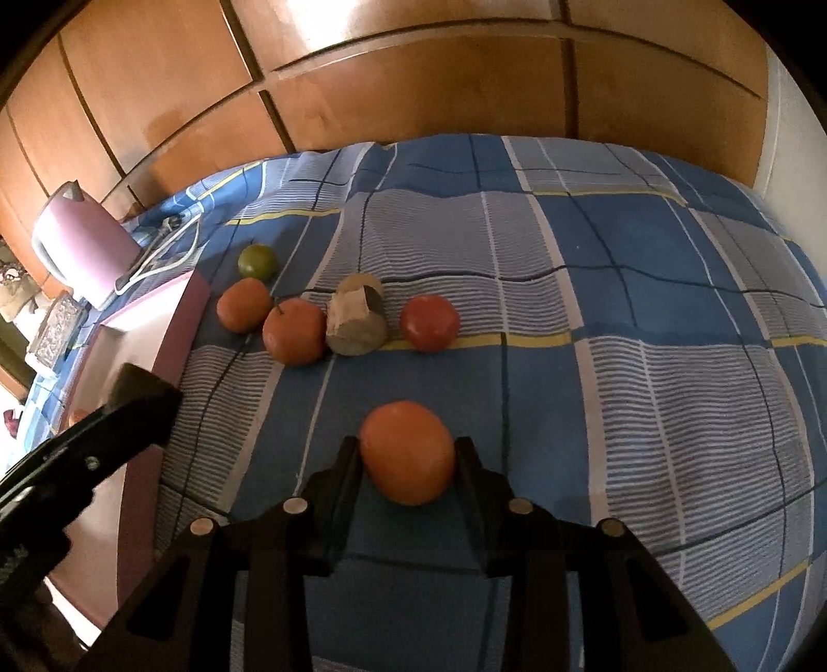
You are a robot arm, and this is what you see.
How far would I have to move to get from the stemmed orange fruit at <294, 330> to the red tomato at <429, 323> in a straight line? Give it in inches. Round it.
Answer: 3
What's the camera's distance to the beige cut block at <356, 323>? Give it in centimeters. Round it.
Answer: 16
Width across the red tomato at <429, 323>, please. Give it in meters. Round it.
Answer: 0.03
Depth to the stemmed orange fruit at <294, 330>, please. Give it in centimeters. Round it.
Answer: 16
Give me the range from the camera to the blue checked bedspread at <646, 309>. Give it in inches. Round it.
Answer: 6
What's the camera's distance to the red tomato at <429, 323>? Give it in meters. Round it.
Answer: 0.15
